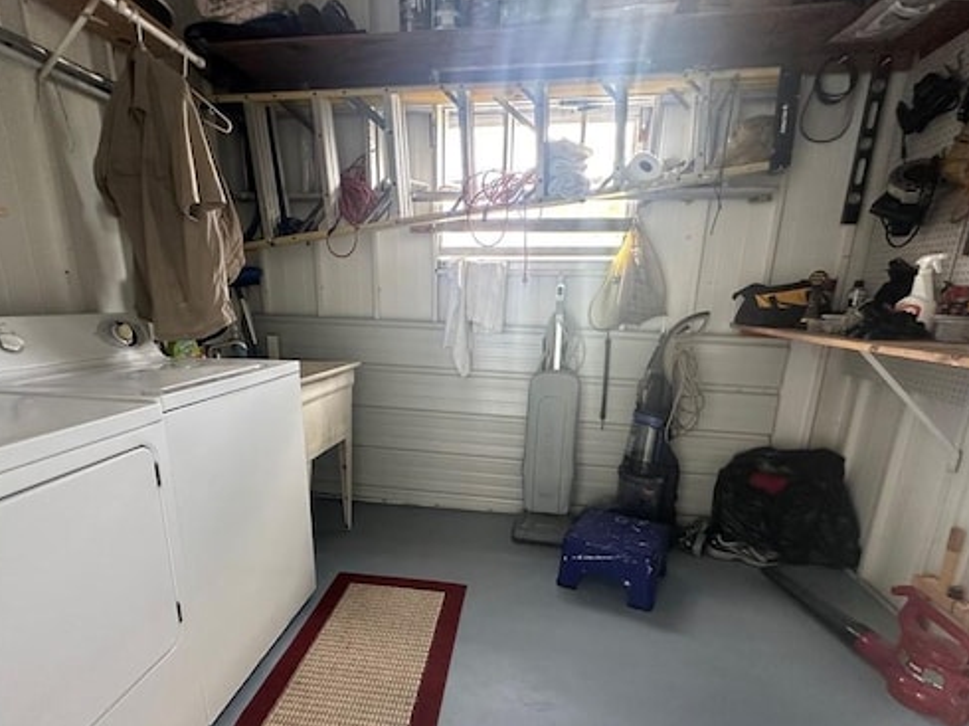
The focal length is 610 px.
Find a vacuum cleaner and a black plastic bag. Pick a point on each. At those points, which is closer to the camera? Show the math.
Vacuum cleaner: at (550, 438), depth: about 253.3 cm
Black plastic bag: at (790, 505), depth: about 228.2 cm
Comparison: 228.2 < 253.3
Closer to the camera: black plastic bag
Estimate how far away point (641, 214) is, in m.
2.355
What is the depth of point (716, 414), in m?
2.493
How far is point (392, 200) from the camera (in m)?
2.375
